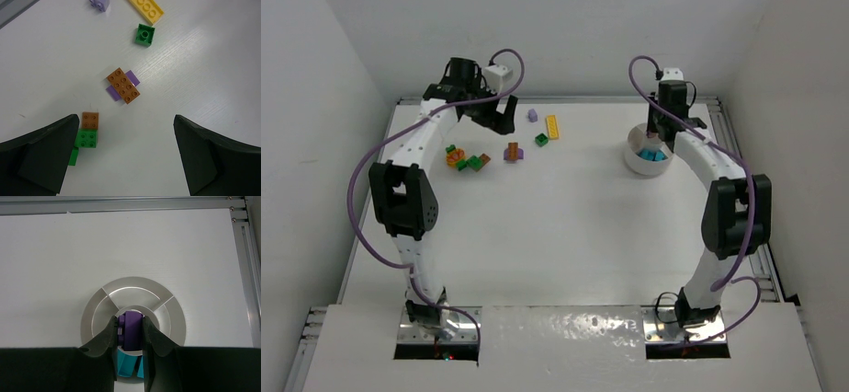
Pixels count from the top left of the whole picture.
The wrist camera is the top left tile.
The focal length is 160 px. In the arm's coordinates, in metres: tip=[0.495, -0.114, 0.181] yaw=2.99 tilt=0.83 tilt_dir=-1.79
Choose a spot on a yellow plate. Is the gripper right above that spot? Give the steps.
Yellow plate: at (147, 9)
Where the gripper would land: (122, 102)
Error right in the picture ≈ 0.048 m
Error up in the picture ≈ 0.178 m
Picture right, in the arm's axes = (cos(yaw), sin(yaw)) = (cos(2.99), sin(2.99)) = (-0.989, 0.151)
Picture up, in the arm's axes = (-sin(yaw), cos(yaw)) = (-0.151, -0.989)
Move = error right × picture right + error up × picture up = 0.048 × (-0.989, 0.151) + 0.178 × (-0.151, -0.989) = (-0.074, -0.169) m
New position = tip + move = (0.495, -0.114) + (-0.074, -0.169) = (0.421, -0.283) m
Length of the move = √((-0.074)² + (-0.169)²) = 0.184 m
Lined up (within 0.02 m)? 0.184 ≥ 0.02, so no
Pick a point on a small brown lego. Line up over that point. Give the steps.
Small brown lego: at (90, 120)
Where the gripper would land: (122, 102)
Error right in the picture ≈ -0.065 m
Error up in the picture ≈ -0.034 m
Picture right, in the arm's axes = (cos(yaw), sin(yaw)) = (cos(2.99), sin(2.99)) = (-0.989, 0.151)
Picture up, in the arm's axes = (-sin(yaw), cos(yaw)) = (-0.151, -0.989)
Move = error right × picture right + error up × picture up = -0.065 × (-0.989, 0.151) + (-0.034) × (-0.151, -0.989) = (0.069, 0.024) m
New position = tip + move = (0.495, -0.114) + (0.069, 0.024) = (0.564, -0.090) m
Length of the move = √(0.069² + 0.024²) = 0.073 m
Lined up before the move (within 0.02 m)? 0.073 ≥ 0.02, so no
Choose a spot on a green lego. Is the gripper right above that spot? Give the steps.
Green lego: at (145, 34)
Where the gripper would land: (122, 102)
Error right in the picture ≈ 0.045 m
Error up in the picture ≈ 0.131 m
Picture right, in the arm's axes = (cos(yaw), sin(yaw)) = (cos(2.99), sin(2.99)) = (-0.989, 0.151)
Picture up, in the arm's axes = (-sin(yaw), cos(yaw)) = (-0.151, -0.989)
Move = error right × picture right + error up × picture up = 0.045 × (-0.989, 0.151) + 0.131 × (-0.151, -0.989) = (-0.064, -0.123) m
New position = tip + move = (0.495, -0.114) + (-0.064, -0.123) = (0.431, -0.237) m
Length of the move = √((-0.064)² + (-0.123)²) = 0.139 m
Lined up (within 0.02 m)? 0.139 ≥ 0.02, so no
